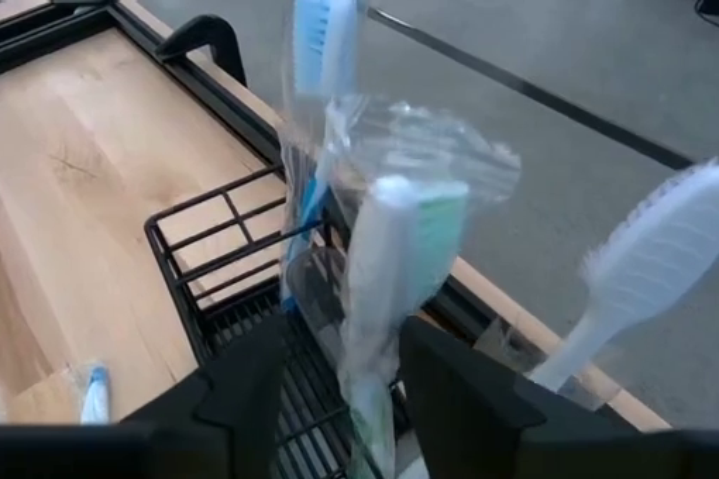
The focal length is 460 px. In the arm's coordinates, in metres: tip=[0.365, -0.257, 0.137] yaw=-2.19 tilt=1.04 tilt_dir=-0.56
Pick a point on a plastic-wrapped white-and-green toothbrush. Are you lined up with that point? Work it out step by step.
Plastic-wrapped white-and-green toothbrush: at (389, 254)
Spot straight below the gripper: (342, 332)
Gap right in the picture ≈ 0.010 m
Gap up in the picture ≈ 0.006 m
Picture right, in the arm's axes = (cos(yaw), sin(yaw)) = (cos(-2.19), sin(-2.19)) = (-0.580, -0.814)
Picture up, in the arm's axes = (-sin(yaw), cos(yaw)) = (0.814, -0.580)
Move = gap right * picture right + gap up * picture up = 0.010 * (-0.580, -0.814) + 0.006 * (0.814, -0.580) = (-0.001, -0.012) m
Goal = tip + move = (0.365, -0.257) + (-0.001, -0.012) = (0.364, -0.269) m
Distance to move = sqrt((-0.001)^2 + (-0.012)^2) = 0.012 m
Lined up (within 0.02 m)? 0.012 < 0.02, so yes
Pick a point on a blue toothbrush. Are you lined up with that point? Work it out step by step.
Blue toothbrush: at (310, 41)
Spot straight below the gripper: (342, 332)
Gap right in the picture ≈ -0.004 m
Gap up in the picture ≈ 0.068 m
Picture right, in the arm's axes = (cos(yaw), sin(yaw)) = (cos(-2.19), sin(-2.19)) = (-0.580, -0.814)
Picture up, in the arm's axes = (-sin(yaw), cos(yaw)) = (0.814, -0.580)
Move = gap right * picture right + gap up * picture up = -0.004 * (-0.580, -0.814) + 0.068 * (0.814, -0.580) = (0.058, -0.036) m
Goal = tip + move = (0.365, -0.257) + (0.058, -0.036) = (0.423, -0.293) m
Distance to move = sqrt(0.058^2 + (-0.036)^2) = 0.068 m
Lined up (within 0.02 m)? 0.068 >= 0.02, so no
